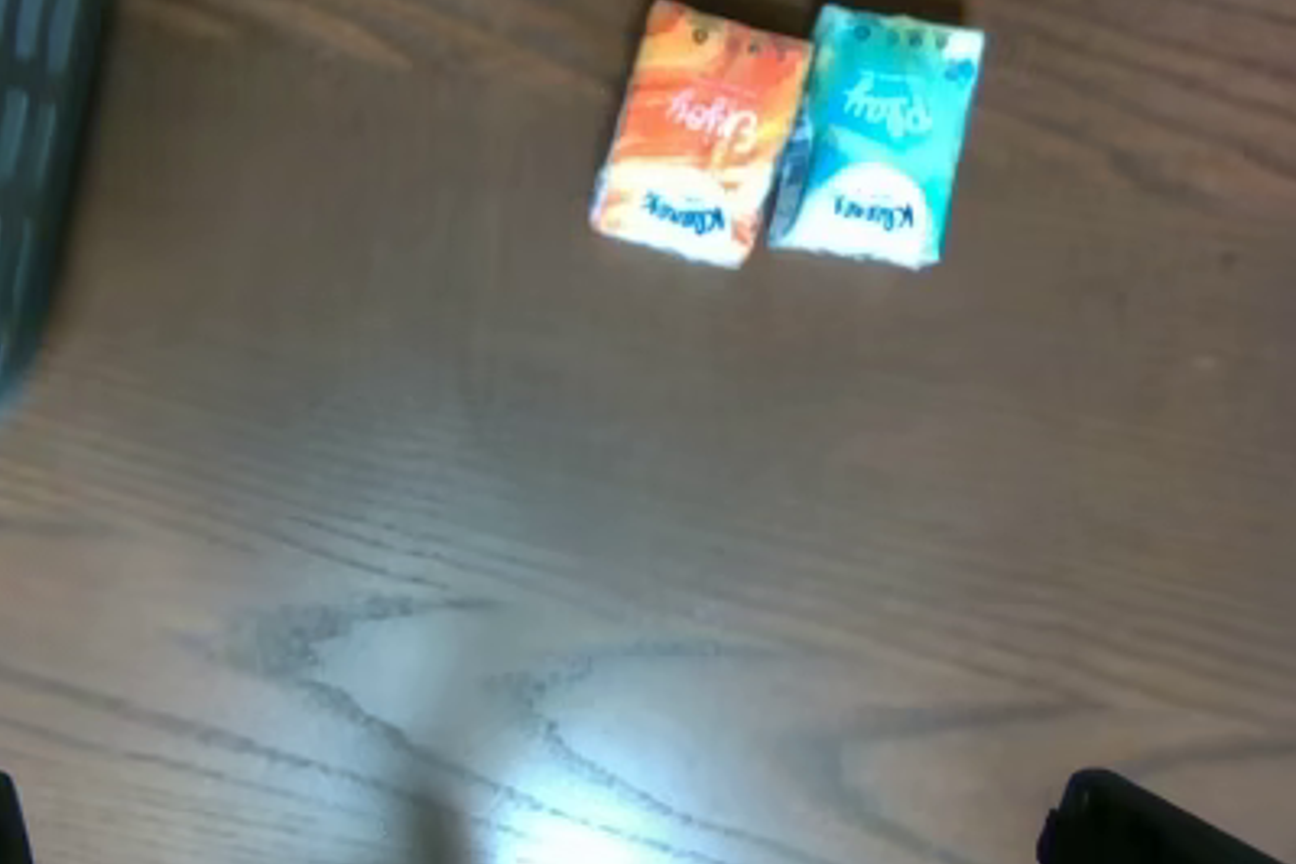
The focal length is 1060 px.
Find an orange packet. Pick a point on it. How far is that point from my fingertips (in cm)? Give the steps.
Where the fingertips would meet: pixel (516, 836), depth ≈ 9.5 cm
Orange packet: pixel (716, 89), depth ≈ 33.0 cm
Forward = object depth - fingertip depth = 33.0 - 9.5 = 23.5 cm
Right of the fingertips ≈ 6.0 cm
Down from the fingertips ≈ -15.1 cm
Distance = sqrt(forward^2 + right^2 + down^2) = sqrt(23.5^2 + 6.0^2 + (-15.1)^2) = 28.6 cm
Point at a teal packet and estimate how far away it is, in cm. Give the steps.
Position in the image: (865, 173)
Edges: (851, 256), (900, 17)
Span in pixels = sqrt((900 - 851)^2 + (256 - 17)^2) = 244 px
True span ≈ 7.4 cm
Depth = focal length * true span / span in pixels = 1060 * 7.4 / 244 = 32.1 cm
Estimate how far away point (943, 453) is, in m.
0.37
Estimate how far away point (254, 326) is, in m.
0.38
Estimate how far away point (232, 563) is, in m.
0.39
